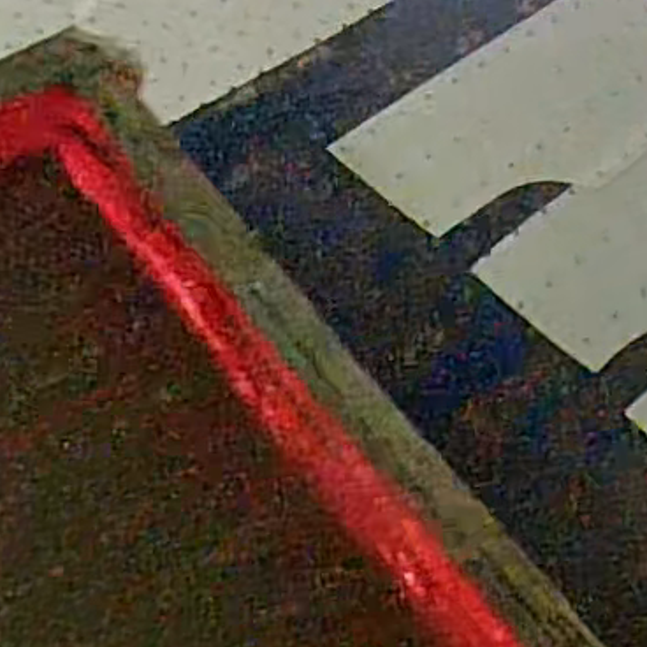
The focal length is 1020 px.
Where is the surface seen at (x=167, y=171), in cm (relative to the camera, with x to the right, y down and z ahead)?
(-9.8, -9.6, 65.2)

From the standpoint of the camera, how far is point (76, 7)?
0.89 metres

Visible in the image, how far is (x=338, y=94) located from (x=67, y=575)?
1.395 feet

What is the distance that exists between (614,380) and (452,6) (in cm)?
39.3

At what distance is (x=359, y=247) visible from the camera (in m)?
0.72

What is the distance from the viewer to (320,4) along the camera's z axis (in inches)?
34.82

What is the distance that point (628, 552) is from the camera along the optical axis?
0.59 metres

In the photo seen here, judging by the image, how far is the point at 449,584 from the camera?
0.55m

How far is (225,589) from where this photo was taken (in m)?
0.60

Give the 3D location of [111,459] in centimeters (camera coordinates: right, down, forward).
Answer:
(-12.4, 8.0, 62.0)

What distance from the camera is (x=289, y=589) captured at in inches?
23.28

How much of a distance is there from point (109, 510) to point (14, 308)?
138 mm

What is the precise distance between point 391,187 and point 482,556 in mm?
316

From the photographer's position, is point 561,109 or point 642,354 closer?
point 642,354

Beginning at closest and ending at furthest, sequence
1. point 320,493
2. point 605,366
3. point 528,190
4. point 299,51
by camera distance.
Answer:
point 320,493 < point 605,366 < point 528,190 < point 299,51

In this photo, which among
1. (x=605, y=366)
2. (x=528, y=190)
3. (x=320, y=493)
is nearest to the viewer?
(x=320, y=493)

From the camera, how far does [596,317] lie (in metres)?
0.69

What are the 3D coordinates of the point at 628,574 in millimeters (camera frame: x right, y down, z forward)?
(176, 144, 582)

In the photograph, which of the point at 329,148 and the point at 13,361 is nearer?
the point at 13,361

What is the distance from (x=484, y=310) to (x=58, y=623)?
1.079 ft

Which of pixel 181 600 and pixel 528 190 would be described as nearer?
pixel 181 600

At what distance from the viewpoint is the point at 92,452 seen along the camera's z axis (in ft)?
2.04

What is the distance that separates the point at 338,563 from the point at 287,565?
3.0cm
